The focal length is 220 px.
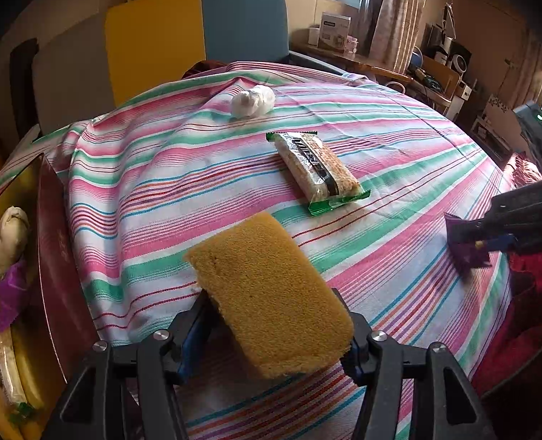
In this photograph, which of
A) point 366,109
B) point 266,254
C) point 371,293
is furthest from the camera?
point 366,109

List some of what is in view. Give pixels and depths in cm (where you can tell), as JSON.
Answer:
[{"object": "purple packet", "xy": [12, 295]}, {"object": "green-wrapped rice cracker bar", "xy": [317, 173], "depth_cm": 17.5}, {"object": "yellow sponge", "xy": [271, 299], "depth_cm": 8.2}, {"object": "striped cloth", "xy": [167, 184], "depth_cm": 17.8}]

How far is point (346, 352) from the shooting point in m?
0.07

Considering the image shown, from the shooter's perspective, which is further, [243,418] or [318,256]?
[318,256]

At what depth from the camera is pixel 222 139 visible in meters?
0.23

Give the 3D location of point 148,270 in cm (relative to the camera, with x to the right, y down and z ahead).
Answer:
(-7.9, 3.1, 12.4)

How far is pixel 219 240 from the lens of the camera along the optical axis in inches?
4.05

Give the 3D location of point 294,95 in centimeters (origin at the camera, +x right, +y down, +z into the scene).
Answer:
(4.2, -22.7, 35.5)

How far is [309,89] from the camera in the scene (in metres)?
0.39

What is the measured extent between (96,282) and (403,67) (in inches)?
75.54

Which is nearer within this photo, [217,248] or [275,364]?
[275,364]

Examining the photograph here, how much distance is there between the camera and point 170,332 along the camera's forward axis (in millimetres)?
72

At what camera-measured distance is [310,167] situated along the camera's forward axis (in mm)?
180

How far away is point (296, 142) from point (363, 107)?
0.890 feet

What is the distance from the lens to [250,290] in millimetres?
85

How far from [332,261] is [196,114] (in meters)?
0.23

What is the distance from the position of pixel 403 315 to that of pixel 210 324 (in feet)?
0.41

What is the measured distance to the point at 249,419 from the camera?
0.255ft
